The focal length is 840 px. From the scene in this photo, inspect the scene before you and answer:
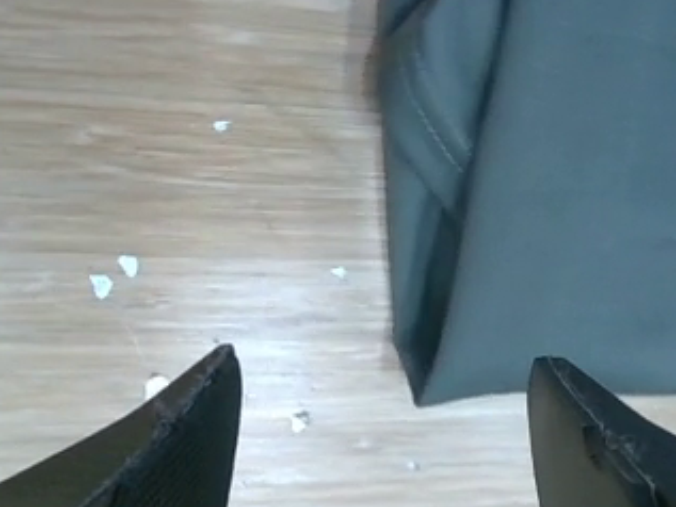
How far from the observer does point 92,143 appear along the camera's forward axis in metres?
0.253

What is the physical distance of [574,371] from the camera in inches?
5.17

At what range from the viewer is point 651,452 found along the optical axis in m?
0.094

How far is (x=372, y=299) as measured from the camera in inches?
10.98

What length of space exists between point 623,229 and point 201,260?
131 mm

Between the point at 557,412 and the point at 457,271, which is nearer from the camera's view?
the point at 557,412

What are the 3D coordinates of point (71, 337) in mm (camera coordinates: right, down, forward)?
(-81, 26, 264)

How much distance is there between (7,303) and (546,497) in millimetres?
186

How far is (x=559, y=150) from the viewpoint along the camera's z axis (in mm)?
242

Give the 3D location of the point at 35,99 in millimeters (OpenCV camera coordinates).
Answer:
(-86, -44, 248)

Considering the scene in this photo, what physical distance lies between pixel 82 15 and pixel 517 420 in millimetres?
195

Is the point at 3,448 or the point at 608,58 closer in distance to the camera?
the point at 608,58

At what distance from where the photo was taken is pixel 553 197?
0.245 meters

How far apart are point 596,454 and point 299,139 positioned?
0.180 m

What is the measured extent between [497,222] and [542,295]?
0.091ft

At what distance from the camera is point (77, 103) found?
0.820 ft

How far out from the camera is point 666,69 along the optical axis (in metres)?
0.243

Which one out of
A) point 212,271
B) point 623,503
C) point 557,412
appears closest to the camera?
point 623,503

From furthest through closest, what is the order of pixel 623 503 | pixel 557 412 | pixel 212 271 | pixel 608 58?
pixel 212 271 → pixel 608 58 → pixel 557 412 → pixel 623 503

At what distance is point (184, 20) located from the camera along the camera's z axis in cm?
25.0

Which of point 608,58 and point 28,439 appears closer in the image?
point 608,58

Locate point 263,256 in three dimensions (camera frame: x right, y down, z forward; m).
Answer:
(-0.023, 0.001, 0.269)

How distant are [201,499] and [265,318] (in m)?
0.155
